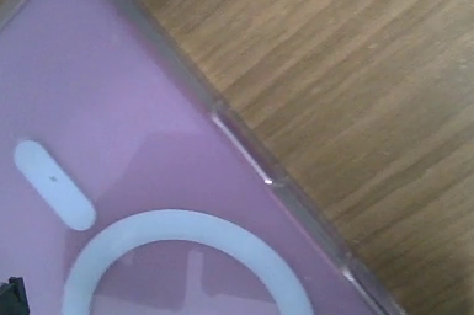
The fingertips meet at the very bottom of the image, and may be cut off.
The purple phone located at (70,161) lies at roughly 10.1 centimetres from the camera.
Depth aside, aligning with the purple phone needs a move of 3.7 centimetres left and 2.4 centimetres up.
